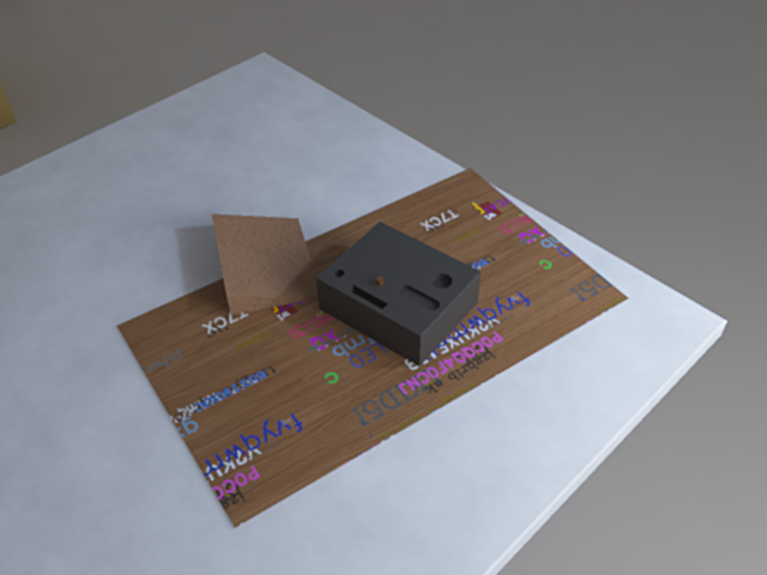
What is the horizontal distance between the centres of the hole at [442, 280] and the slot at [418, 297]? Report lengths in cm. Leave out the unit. 3.5
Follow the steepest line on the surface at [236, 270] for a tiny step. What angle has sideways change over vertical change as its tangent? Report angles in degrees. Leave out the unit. 73
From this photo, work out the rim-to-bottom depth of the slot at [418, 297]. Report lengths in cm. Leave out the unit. 0.6
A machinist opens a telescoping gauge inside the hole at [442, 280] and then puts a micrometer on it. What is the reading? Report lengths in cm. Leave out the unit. 2.3
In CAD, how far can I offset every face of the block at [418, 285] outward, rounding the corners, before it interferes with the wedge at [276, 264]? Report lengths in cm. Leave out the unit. 0.9
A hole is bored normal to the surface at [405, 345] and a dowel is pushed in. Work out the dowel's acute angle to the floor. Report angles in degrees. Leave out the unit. 0
